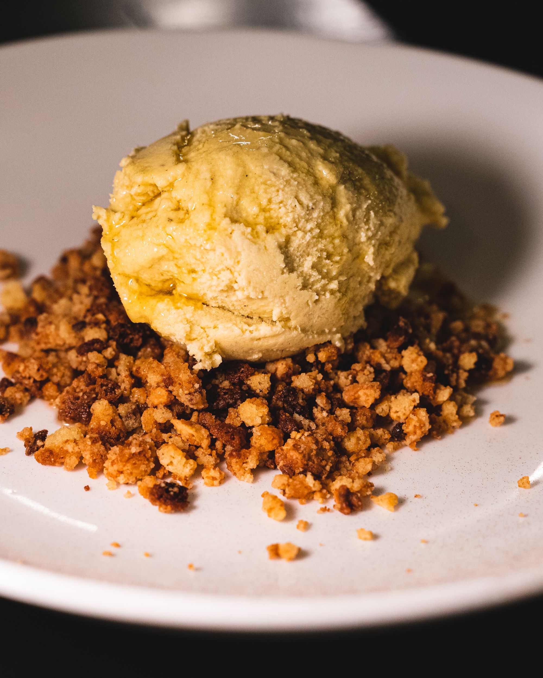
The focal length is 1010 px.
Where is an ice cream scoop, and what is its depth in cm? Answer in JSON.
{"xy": [261, 234], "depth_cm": 17.9}
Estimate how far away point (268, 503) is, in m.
0.170
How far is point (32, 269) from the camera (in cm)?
22.7
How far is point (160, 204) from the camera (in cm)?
18.5
